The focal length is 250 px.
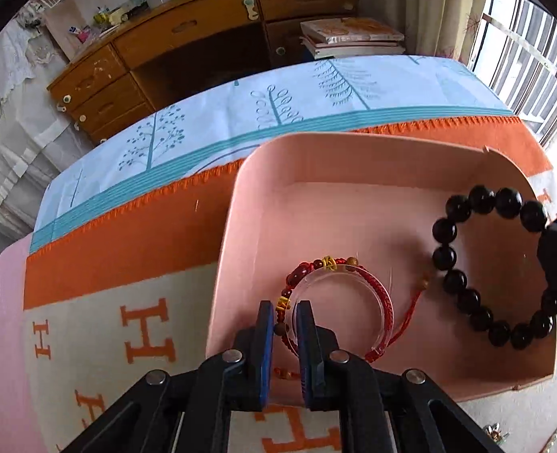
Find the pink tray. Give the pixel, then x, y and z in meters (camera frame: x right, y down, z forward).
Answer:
(362, 144), at (0.046, -0.046, 0.125)

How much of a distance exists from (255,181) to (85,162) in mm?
272

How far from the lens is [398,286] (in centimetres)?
12.4

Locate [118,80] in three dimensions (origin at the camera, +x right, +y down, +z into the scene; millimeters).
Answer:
(-581, -553, 647)

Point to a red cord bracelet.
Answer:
(338, 296)

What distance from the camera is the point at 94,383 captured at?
0.412ft

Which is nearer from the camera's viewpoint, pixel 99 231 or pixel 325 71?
pixel 99 231

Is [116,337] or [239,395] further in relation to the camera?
[116,337]

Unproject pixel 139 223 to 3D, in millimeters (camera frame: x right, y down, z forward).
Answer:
(-112, -4, 178)

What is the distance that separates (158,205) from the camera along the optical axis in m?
0.181

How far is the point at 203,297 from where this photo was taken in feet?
0.471

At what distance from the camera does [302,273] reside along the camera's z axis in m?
0.127

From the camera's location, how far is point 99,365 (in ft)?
0.433

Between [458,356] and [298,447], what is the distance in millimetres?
106

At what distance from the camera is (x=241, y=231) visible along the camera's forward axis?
127 millimetres

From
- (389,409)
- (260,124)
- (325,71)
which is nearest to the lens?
(389,409)

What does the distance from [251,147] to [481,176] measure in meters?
0.170

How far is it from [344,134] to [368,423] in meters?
0.126

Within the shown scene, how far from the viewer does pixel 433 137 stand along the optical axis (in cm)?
16.7

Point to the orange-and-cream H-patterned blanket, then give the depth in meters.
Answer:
[129,232], 0.176 meters
